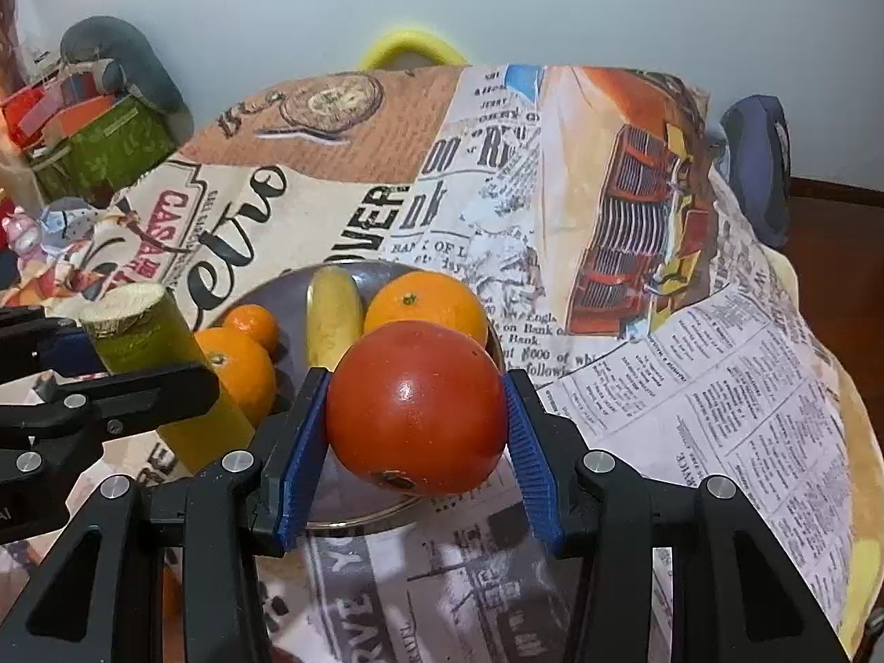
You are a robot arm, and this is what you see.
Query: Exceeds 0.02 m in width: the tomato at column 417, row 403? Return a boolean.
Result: true
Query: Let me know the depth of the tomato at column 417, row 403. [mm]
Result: 92 mm
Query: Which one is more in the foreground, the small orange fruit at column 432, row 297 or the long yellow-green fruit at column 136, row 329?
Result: the long yellow-green fruit
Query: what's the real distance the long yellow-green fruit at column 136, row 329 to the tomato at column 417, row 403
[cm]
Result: 8.8 cm
